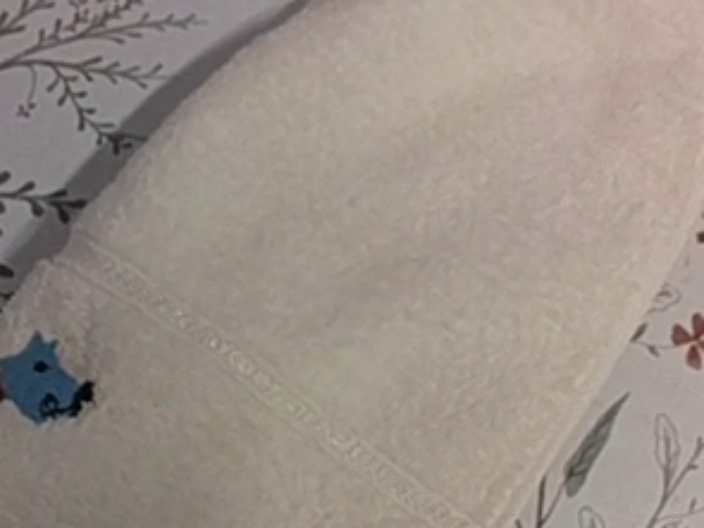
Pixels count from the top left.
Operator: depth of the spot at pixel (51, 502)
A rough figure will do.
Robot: ~0.15 m
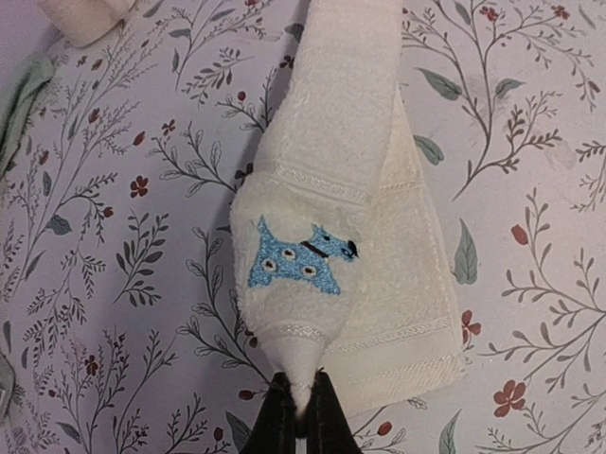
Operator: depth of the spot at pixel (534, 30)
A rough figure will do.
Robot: ~0.16 m
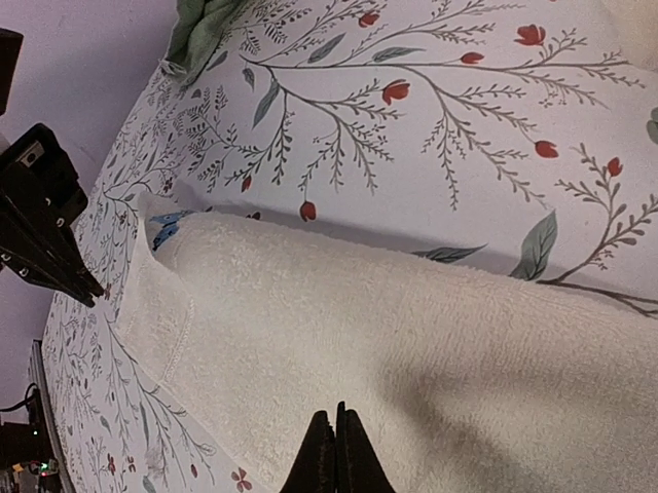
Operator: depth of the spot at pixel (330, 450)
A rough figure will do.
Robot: ~0.07 m
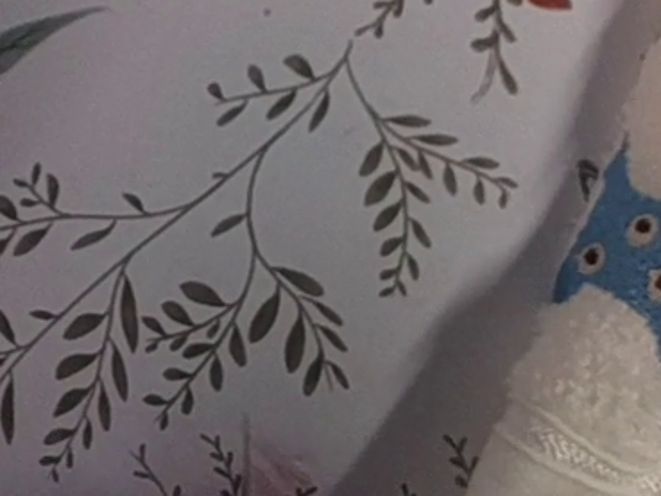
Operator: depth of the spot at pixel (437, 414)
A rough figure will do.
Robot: ~0.10 m
